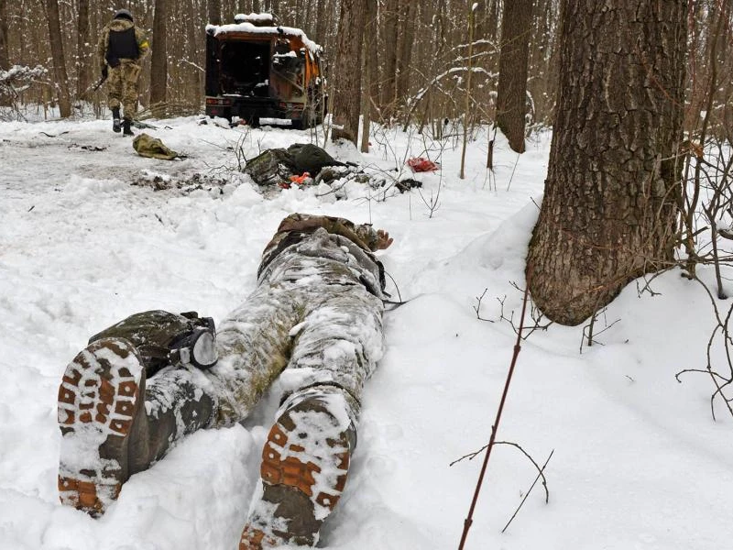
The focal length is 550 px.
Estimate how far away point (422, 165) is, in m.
5.938
